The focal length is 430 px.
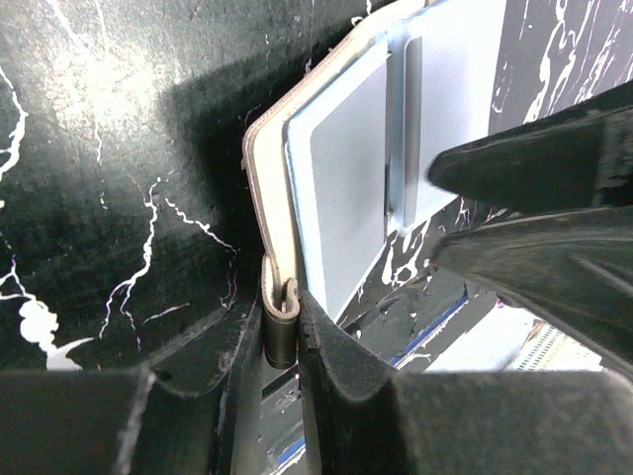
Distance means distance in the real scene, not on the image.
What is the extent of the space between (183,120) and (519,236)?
96 millimetres

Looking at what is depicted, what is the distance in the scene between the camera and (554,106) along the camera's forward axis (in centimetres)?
32.8

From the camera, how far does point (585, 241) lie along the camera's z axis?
0.119 m

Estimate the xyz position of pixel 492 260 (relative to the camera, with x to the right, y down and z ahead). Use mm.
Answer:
(52, 7, 130)

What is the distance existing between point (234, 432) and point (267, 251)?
0.066 m

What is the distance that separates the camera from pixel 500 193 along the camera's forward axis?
0.544ft

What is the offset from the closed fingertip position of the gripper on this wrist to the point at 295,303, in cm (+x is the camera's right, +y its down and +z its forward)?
(0.7, 0.0, -2.3)

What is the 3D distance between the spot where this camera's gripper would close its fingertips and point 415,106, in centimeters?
8.4

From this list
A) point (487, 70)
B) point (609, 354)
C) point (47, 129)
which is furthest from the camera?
point (487, 70)

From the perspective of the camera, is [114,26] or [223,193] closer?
[114,26]

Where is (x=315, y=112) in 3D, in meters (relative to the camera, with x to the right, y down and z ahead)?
(-0.001, -0.032, 0.111)

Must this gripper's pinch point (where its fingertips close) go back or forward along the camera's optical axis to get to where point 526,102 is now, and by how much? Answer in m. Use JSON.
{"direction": "forward", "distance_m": 0.135}

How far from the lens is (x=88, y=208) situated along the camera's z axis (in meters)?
0.100

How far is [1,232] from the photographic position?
0.286ft

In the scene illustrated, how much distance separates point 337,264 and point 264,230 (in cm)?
4.1

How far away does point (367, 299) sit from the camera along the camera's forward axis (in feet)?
0.780

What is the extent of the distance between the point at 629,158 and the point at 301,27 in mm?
116

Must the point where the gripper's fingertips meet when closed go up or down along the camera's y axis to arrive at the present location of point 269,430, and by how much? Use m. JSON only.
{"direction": "down", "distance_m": 0.084}

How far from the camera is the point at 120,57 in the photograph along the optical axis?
91mm

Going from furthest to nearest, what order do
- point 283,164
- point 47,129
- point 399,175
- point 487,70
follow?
1. point 487,70
2. point 399,175
3. point 283,164
4. point 47,129

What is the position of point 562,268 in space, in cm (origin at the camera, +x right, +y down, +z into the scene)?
(7.1, 0.9, 12.8)

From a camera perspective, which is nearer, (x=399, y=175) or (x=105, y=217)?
(x=105, y=217)

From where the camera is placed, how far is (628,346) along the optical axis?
138 mm

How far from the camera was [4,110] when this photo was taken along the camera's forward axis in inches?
3.10

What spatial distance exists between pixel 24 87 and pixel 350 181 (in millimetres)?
93
